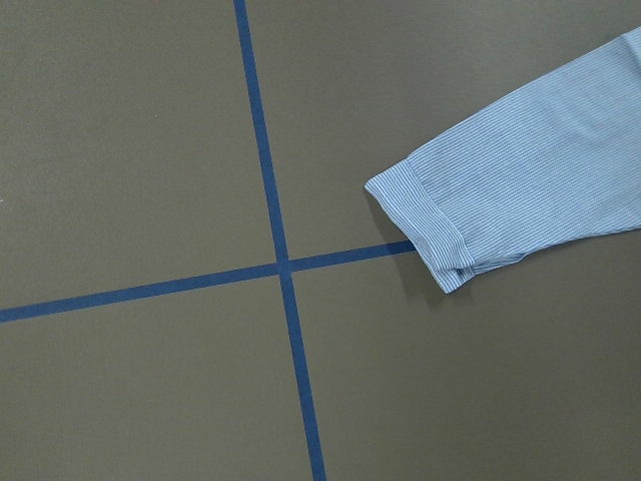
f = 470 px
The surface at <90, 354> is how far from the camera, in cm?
35.9 cm.

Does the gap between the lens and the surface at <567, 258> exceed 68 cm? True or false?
False.

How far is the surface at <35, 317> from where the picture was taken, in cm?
36.1 cm.

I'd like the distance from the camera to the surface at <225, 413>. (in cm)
35.9 cm.

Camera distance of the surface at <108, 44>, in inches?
15.8 in.

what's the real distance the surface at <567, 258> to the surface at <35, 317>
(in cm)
43.5 cm.

